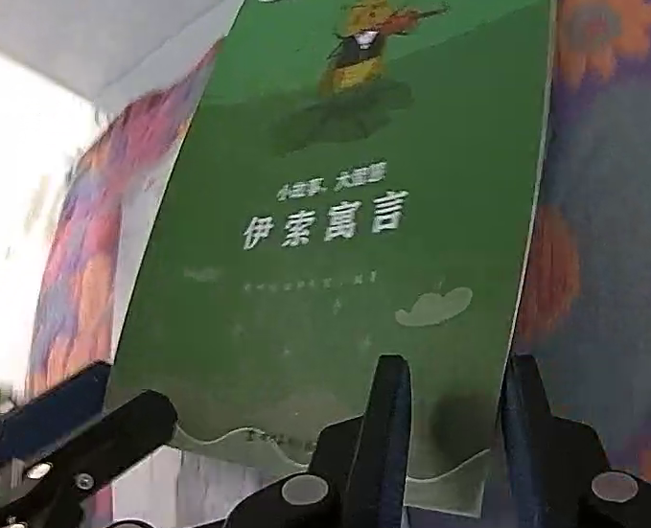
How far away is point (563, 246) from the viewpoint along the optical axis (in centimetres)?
14.0

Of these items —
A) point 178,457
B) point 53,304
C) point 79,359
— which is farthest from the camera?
point 53,304

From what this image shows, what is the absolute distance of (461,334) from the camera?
135 millimetres

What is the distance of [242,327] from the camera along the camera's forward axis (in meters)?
0.18

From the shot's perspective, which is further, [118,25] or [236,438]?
[118,25]

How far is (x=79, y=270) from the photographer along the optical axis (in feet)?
1.24

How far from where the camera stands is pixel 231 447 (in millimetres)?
172

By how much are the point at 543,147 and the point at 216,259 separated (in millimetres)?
115

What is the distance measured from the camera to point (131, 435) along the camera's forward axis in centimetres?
17.0

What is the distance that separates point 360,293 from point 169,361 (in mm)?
82

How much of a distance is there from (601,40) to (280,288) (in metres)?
0.12

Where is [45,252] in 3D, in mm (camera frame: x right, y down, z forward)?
(-276, -7, 534)

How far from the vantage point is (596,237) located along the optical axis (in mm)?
134

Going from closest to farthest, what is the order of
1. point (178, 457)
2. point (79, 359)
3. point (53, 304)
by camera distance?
point (178, 457), point (79, 359), point (53, 304)

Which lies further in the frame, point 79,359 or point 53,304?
point 53,304

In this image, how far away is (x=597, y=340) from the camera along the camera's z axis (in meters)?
0.13

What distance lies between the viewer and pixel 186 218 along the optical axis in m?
0.22

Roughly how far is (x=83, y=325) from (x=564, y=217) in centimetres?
30.0

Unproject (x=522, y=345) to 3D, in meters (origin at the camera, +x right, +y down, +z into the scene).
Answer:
(0.048, 0.021, 0.141)

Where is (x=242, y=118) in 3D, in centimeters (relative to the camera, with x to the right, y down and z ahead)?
(-3.4, -5.7, 22.9)

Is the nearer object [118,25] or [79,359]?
[79,359]

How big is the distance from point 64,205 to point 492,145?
41.8 centimetres
